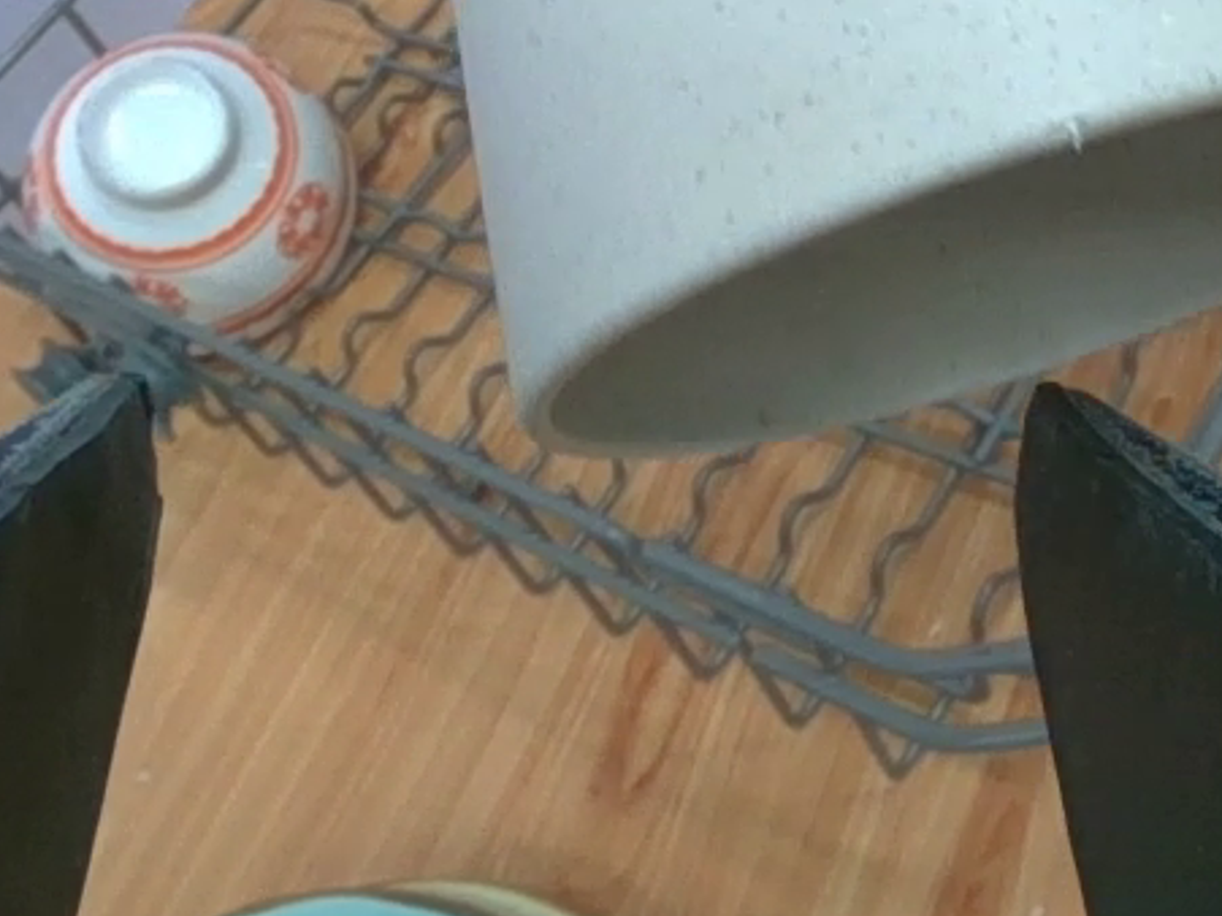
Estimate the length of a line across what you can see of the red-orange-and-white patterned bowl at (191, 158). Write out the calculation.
Actual span ≈ 10.4 cm
Edge pixels: (56, 101), (343, 248)
Span in pixels = √((343 - 56)² + (248 - 101)²) = 322 px
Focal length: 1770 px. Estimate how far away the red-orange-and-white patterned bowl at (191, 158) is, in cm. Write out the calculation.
Depth = focal length · actual span / span in pixels = 1770 · 10.4 / 322 = 57.2 cm
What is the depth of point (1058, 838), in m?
0.397
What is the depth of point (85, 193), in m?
0.558
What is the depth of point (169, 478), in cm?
57.4
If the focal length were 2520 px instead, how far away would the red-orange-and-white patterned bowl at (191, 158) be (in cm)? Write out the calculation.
Depth = focal length · actual span / span in pixels = 2520 · 10.4 / 322 = 81.4 cm
